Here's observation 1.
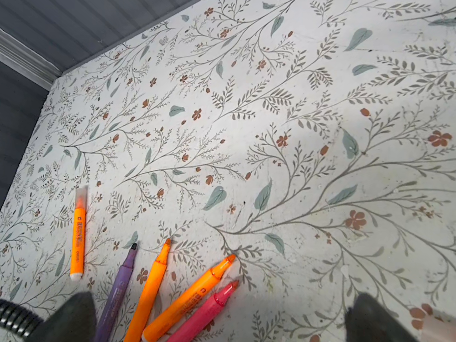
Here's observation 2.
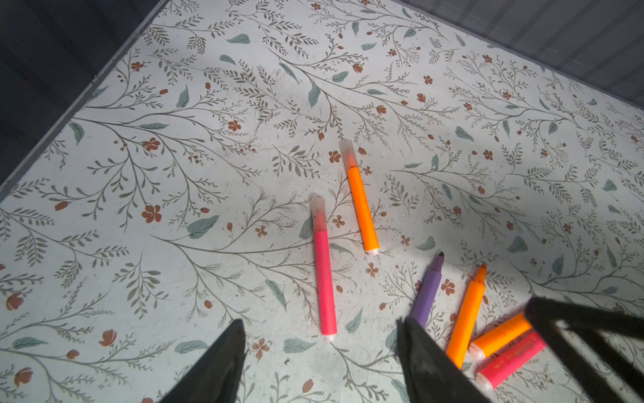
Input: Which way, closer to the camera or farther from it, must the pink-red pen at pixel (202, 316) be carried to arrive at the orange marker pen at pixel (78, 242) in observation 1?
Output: farther
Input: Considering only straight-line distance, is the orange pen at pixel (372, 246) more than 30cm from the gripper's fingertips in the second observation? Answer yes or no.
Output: No
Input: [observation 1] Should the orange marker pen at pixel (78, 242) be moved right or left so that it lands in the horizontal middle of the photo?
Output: right
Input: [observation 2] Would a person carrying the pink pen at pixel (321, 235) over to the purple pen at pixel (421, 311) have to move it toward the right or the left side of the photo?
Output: right
